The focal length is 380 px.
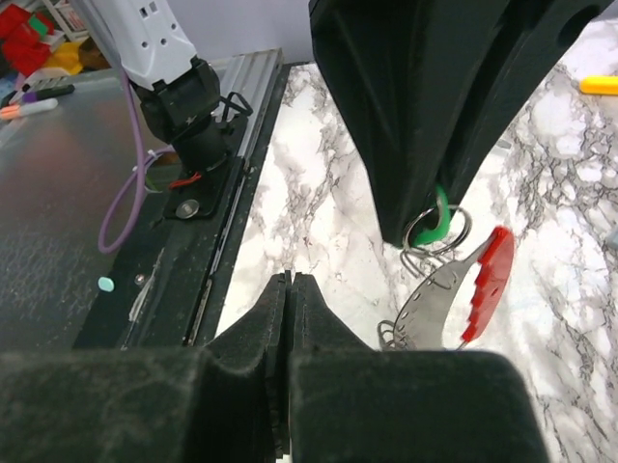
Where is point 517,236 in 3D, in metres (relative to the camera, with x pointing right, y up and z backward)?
(0.191, -0.002, -0.350)

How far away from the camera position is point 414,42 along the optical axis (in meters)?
0.079

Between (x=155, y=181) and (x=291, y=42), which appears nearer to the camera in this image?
(x=155, y=181)

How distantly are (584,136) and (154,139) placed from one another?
0.573 meters

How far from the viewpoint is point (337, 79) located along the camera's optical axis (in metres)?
0.129

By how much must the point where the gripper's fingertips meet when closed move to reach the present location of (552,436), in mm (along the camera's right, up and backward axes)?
(169, -118, -105)

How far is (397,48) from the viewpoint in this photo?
0.334ft

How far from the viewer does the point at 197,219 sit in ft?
1.508

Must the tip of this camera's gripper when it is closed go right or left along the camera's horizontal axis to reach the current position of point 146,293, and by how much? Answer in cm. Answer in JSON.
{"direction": "left", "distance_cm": 17.2}

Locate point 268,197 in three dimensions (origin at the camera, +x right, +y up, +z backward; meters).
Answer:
(-0.052, 0.045, -0.458)

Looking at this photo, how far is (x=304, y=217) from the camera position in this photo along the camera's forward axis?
0.425 metres

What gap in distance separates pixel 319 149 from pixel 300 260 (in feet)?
0.559

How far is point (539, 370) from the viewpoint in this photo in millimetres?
279

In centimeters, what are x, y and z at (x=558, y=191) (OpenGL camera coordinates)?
(24.4, 4.2, -37.0)

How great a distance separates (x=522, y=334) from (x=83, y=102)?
82.4 cm

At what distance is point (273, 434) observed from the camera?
0.069 meters

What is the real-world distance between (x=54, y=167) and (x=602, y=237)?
0.742 meters

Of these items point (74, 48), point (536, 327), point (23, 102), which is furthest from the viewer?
point (74, 48)

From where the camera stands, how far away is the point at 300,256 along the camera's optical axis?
393mm

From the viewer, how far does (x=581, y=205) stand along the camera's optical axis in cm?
35.5

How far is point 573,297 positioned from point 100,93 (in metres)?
0.832

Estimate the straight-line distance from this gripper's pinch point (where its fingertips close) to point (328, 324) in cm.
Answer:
5.9

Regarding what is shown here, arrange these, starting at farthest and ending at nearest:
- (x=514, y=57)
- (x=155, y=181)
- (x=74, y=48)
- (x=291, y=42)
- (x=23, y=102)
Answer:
(x=74, y=48) > (x=23, y=102) > (x=291, y=42) > (x=155, y=181) > (x=514, y=57)

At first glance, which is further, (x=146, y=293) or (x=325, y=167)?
(x=325, y=167)

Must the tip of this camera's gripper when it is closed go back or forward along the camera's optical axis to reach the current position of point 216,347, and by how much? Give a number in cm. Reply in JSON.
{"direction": "back", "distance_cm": 7.2}

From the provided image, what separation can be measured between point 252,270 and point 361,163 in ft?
0.602

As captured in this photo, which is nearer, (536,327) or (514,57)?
(514,57)
